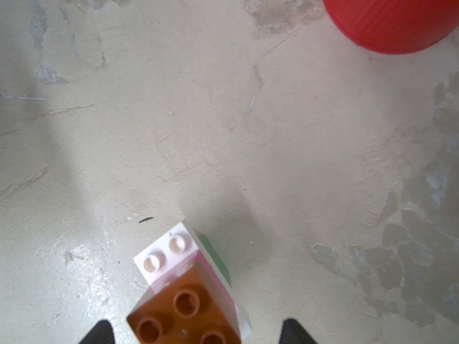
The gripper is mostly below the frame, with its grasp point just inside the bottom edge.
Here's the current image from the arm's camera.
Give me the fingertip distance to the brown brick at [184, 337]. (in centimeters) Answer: 0.5 cm
